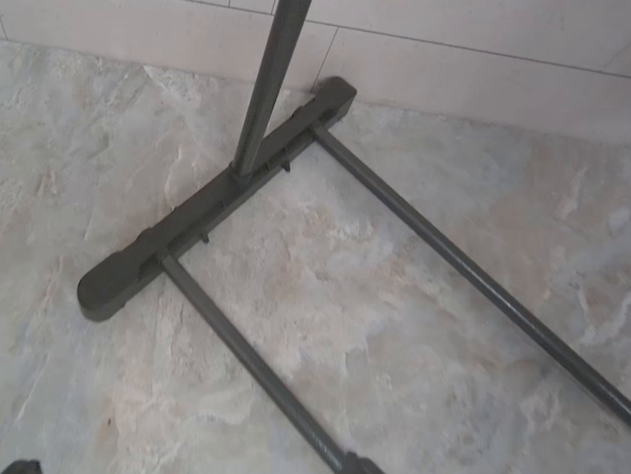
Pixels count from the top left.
<question>Does the camera see the surface at (243,235) from a shorter distance than the surface at (274,463)?</question>
<answer>Nope.</answer>
<question>Compute the norm of the vector from the surface at (95,196) to the surface at (136,313).</question>
<answer>About 99 mm apart.</answer>
<question>What depth would a depth sensor at the camera report for the surface at (356,374)?</question>
<answer>It's about 318 mm away.</answer>
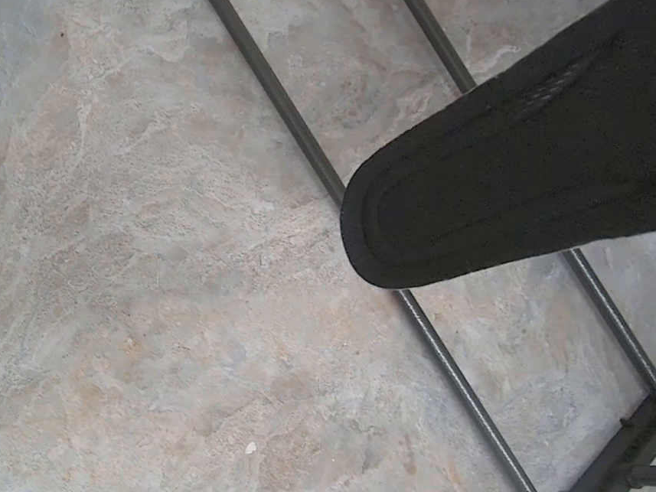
<question>Compute the norm of the vector from the surface at (416,312) to the surface at (478,445).</question>
<answer>About 117 mm apart.</answer>
<question>What depth would a depth sensor at the camera report for the surface at (536,309)?</question>
<answer>It's about 530 mm away.</answer>
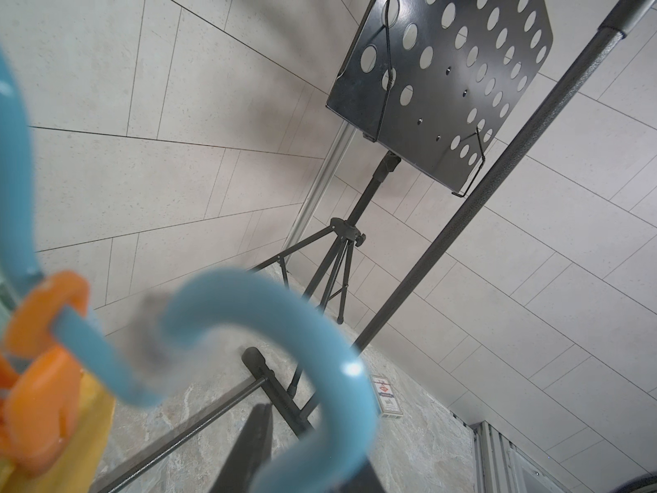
<question>Compute the norm of the vector from the surface at (445,441) to the surface at (90,249).</question>
<answer>About 796 mm apart.</answer>
<question>What depth would a depth sensor at the camera report for the surface at (599,438)?</question>
<answer>It's about 699 mm away.</answer>
